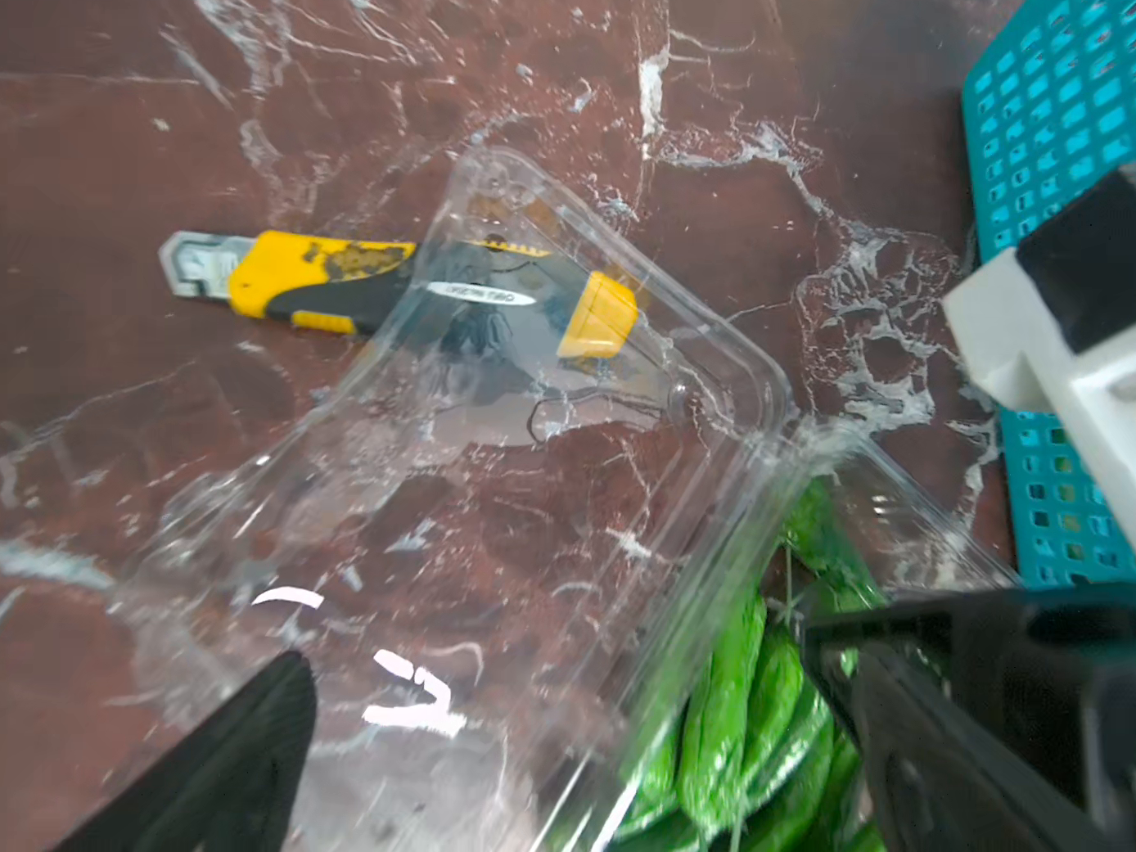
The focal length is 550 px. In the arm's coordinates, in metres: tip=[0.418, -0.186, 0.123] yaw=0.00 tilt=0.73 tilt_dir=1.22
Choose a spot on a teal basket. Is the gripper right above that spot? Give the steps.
Teal basket: at (1088, 89)
Spot straight below the gripper: (495, 574)
Gap right in the picture ≈ 0.211 m
Gap up in the picture ≈ 0.167 m
Picture right, in the arm's axes = (cos(yaw), sin(yaw)) = (cos(0.00), sin(0.00)) = (1.000, 0.000)
Picture up, in the arm's axes = (-sin(yaw), cos(yaw)) = (0.000, 1.000)
Move = gap right × picture right + gap up × picture up = 0.211 × (1.000, 0.000) + 0.167 × (0.000, 1.000) = (0.211, 0.167) m
Goal = tip + move = (0.418, -0.186) + (0.211, 0.167) = (0.629, -0.019) m
Distance to move = √(0.211² + 0.167²) = 0.269 m
Lined up (within 0.02 m)? 0.269 ≥ 0.02, so no
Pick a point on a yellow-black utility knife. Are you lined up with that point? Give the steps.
Yellow-black utility knife: at (324, 284)
Spot straight below the gripper: (495, 574)
Gap right in the picture ≈ -0.060 m
Gap up in the picture ≈ 0.090 m
Picture right, in the arm's axes = (cos(yaw), sin(yaw)) = (cos(0.00), sin(0.00)) = (1.000, 0.000)
Picture up, in the arm's axes = (-sin(yaw), cos(yaw)) = (0.000, 1.000)
Move = gap right × picture right + gap up × picture up = -0.060 × (1.000, 0.000) + 0.090 × (0.000, 1.000) = (-0.060, 0.090) m
Goal = tip + move = (0.418, -0.186) + (-0.060, 0.090) = (0.358, -0.096) m
Distance to move = √((-0.060)² + 0.090²) = 0.108 m
Lined up (within 0.02 m)? 0.108 ≥ 0.02, so no
